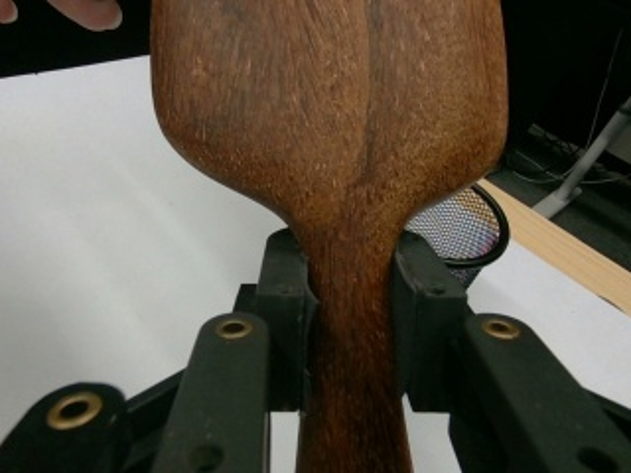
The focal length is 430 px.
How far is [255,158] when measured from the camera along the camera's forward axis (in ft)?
0.272

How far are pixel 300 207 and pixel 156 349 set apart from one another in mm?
210

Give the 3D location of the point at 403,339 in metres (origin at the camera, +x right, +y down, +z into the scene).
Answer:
(0.016, 0.019, 0.080)

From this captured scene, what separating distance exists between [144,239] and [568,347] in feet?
1.058

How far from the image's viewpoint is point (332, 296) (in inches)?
3.34

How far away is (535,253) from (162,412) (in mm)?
428

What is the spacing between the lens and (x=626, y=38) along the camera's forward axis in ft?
4.587

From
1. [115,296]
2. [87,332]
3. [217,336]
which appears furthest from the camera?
[115,296]

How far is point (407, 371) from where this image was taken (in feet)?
0.260

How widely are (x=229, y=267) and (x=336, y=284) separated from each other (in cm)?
23.9

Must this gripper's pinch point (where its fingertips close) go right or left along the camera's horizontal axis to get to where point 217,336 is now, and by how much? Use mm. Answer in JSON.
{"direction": "left", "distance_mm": 22}

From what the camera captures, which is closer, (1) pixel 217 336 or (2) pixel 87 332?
(1) pixel 217 336

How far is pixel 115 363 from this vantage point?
0.812ft

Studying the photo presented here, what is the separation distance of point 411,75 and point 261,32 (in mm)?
30

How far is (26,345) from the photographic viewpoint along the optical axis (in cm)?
24.5

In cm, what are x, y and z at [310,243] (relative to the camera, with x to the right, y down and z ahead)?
(-0.1, 0.1, 8.7)

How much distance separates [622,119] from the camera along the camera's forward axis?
1.350m

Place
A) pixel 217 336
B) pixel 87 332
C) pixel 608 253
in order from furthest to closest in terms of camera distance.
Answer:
pixel 608 253 > pixel 87 332 > pixel 217 336

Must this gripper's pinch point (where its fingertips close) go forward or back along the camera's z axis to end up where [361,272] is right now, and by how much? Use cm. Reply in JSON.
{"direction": "back", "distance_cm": 2.8}

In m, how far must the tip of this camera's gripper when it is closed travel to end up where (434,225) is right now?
0.193

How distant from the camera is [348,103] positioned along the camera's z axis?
0.084 metres

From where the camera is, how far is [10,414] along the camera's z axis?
21.8 centimetres

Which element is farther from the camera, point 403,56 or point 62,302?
point 62,302

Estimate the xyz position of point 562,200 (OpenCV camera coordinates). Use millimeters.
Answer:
(890, -131, 1553)

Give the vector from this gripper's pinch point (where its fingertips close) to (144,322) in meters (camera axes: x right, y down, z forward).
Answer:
(-0.115, 0.048, 0.157)

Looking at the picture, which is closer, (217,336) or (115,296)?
(217,336)

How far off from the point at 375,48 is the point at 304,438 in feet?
0.253
